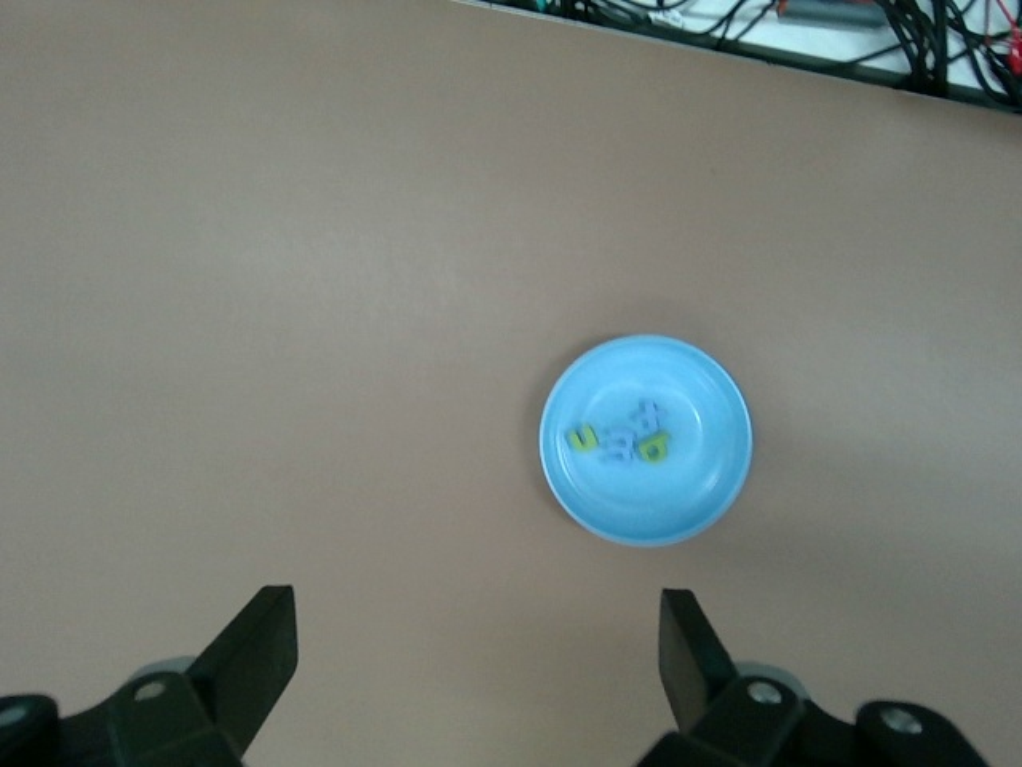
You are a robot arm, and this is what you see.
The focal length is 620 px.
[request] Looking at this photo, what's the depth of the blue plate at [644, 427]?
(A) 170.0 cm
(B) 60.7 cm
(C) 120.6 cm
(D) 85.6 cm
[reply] B
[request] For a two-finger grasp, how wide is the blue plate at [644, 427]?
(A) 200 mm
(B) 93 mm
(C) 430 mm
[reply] A
